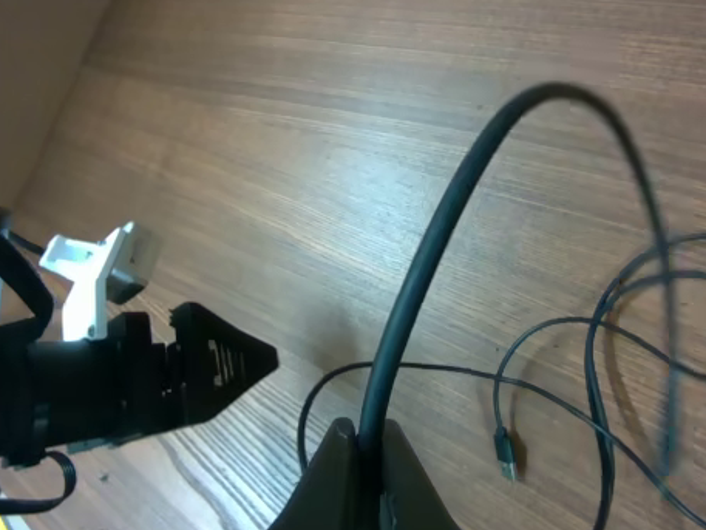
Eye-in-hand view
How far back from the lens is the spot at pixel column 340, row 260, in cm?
About 43.8cm.

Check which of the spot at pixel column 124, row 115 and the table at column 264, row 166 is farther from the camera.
The spot at pixel column 124, row 115.

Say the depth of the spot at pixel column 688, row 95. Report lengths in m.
About 0.332m.

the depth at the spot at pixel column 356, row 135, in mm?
About 458mm.

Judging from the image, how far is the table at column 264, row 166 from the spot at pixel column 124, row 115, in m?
About 0.256m.

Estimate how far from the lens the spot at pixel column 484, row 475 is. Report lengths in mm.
About 348mm.

